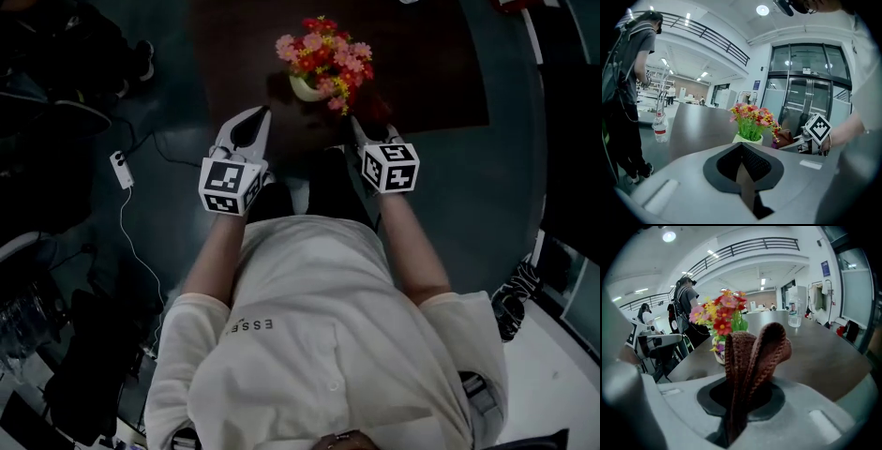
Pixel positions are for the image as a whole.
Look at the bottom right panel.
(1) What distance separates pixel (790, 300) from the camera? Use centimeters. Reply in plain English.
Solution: From the viewpoint of this photo, pixel (790, 300) is 29.1 cm away.
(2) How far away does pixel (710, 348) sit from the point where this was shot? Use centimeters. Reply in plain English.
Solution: The depth of pixel (710, 348) is 29.0 cm.
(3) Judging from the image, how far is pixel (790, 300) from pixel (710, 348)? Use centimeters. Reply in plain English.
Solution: The direct distance between pixel (790, 300) and pixel (710, 348) works out to 49.5 cm.
